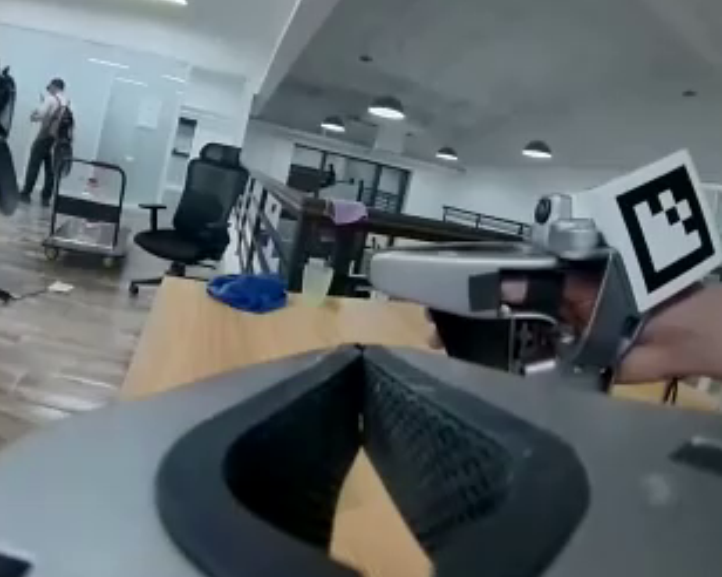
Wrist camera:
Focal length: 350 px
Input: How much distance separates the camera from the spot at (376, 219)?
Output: About 113.3 centimetres from the camera.
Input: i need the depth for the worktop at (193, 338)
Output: Looks like 63.9 centimetres.
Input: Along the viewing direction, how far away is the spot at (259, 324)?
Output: Somewhere near 77.0 centimetres.
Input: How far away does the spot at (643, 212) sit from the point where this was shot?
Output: I'd say 15.0 centimetres.
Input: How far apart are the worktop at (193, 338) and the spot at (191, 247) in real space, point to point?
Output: Roughly 186.0 centimetres.
